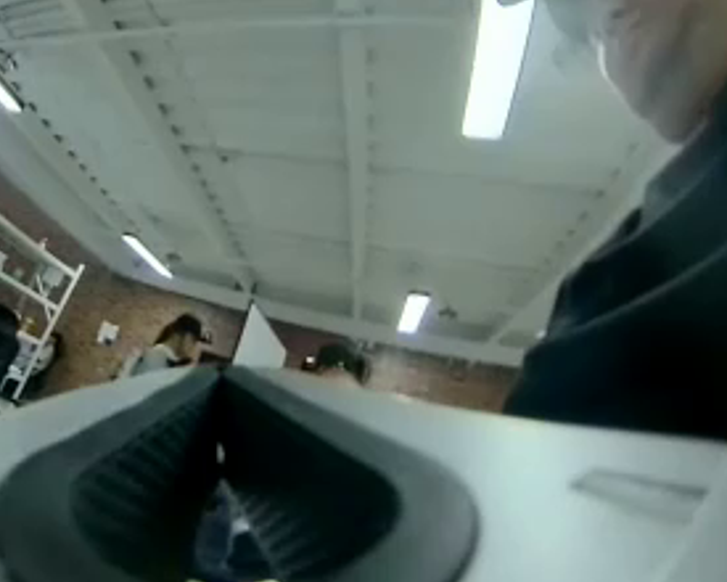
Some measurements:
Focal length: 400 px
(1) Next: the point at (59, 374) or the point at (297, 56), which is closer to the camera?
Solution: Should be the point at (297, 56).
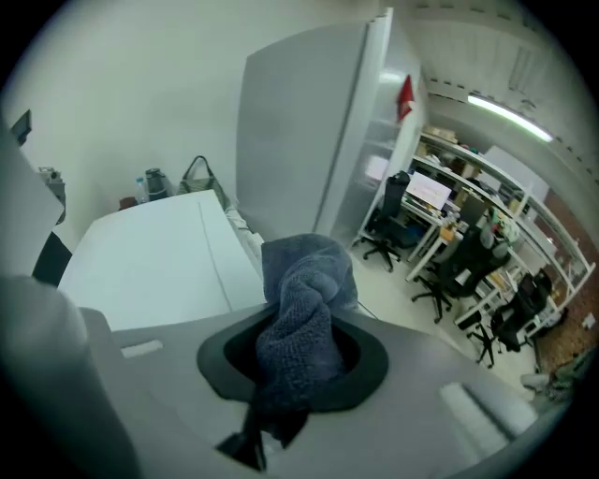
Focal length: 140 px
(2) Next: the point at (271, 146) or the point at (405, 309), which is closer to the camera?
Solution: Should be the point at (271, 146).
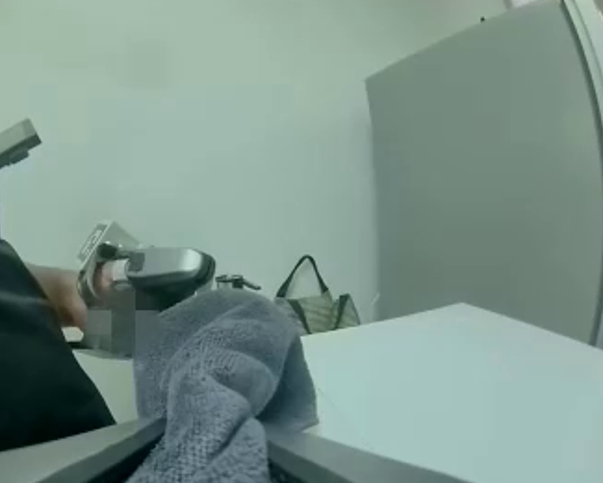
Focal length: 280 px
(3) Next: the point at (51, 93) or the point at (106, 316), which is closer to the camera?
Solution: Should be the point at (106, 316).
